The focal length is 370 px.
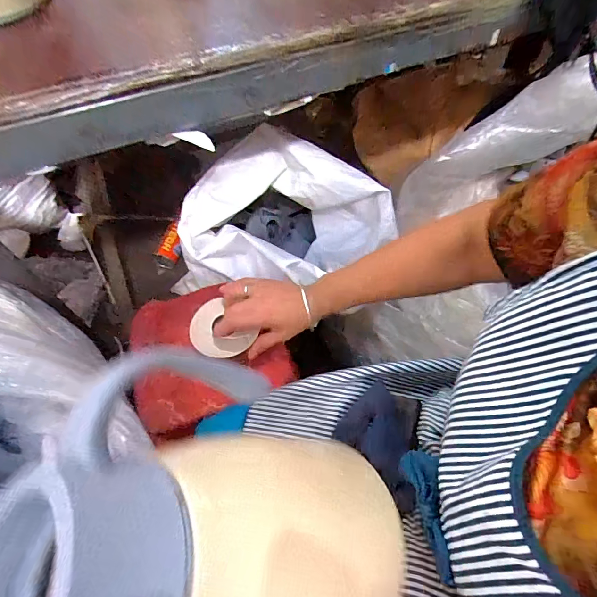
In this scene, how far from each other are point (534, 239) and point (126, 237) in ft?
3.564

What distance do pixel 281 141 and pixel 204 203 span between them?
0.174m

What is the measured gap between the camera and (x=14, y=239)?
1064 millimetres

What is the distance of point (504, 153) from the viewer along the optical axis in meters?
0.625

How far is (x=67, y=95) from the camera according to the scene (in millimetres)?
341

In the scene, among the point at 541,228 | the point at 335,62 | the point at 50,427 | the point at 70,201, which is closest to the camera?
the point at 541,228

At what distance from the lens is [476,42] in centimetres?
49.7

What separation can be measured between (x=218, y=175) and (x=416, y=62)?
12.69 inches

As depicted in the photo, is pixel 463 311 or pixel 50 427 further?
pixel 463 311

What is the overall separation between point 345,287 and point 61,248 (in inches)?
40.90

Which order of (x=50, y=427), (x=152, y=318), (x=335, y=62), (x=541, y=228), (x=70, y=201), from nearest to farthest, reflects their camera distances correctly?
(x=541, y=228) → (x=50, y=427) → (x=335, y=62) → (x=152, y=318) → (x=70, y=201)

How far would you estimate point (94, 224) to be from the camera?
1.066m

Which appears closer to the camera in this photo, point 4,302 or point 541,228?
point 541,228

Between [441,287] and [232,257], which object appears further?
[232,257]

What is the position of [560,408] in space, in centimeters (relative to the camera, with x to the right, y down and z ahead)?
(15.4, 6.4, 21.7)

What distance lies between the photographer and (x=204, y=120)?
409 millimetres

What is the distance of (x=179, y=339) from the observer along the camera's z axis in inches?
21.98

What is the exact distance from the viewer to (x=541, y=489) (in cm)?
20.1

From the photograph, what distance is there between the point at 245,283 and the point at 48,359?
23.9cm

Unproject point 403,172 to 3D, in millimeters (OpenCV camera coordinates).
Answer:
(370, -442, 1296)

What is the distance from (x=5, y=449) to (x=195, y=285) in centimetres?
54.9

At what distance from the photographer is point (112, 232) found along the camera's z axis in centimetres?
108.2

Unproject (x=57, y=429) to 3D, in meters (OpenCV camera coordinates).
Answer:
(-0.245, 0.133, 0.375)
